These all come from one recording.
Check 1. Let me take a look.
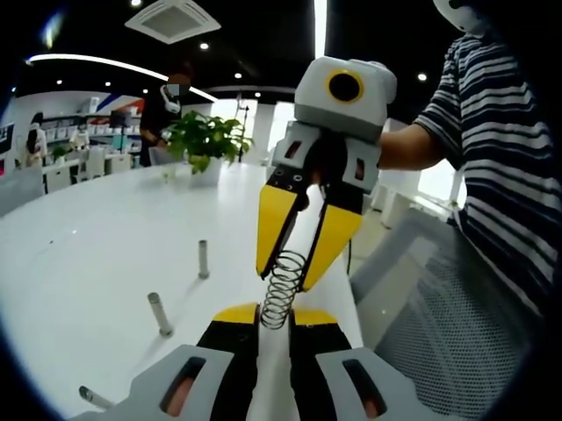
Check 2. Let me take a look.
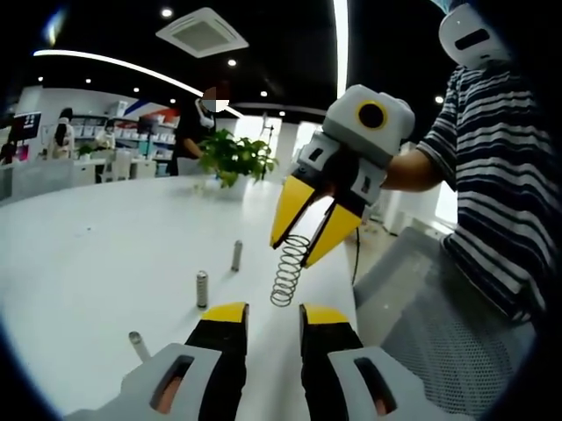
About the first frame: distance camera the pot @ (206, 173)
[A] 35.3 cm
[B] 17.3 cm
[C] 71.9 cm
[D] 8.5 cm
C
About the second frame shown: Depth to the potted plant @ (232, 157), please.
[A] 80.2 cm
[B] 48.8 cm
A
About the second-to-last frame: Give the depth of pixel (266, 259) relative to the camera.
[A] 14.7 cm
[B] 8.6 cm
B
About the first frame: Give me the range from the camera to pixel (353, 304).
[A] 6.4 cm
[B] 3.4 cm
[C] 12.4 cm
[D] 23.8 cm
D
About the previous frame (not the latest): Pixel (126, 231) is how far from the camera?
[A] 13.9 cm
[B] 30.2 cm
B
